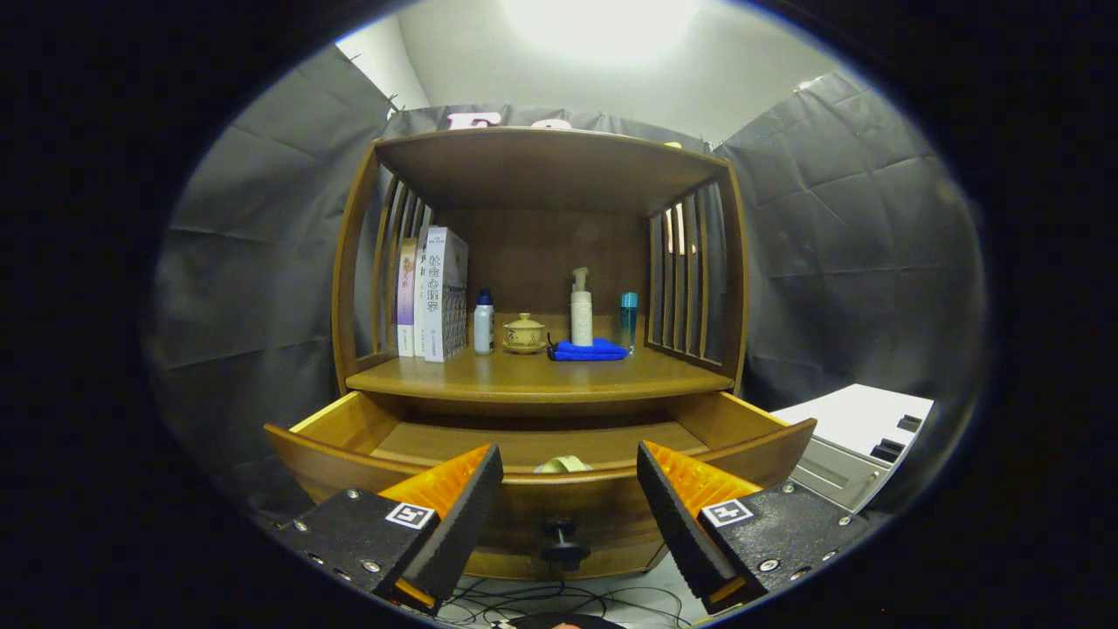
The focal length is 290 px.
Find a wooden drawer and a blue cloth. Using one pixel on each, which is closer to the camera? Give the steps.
Wooden drawer: pixel (374, 438), depth: about 30.3 cm
Blue cloth: pixel (603, 350), depth: about 51.1 cm
Compare the depths: 30.3 < 51.1
Answer: wooden drawer
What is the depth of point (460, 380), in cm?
34.7
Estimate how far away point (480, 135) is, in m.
0.292
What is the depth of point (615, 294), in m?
0.680
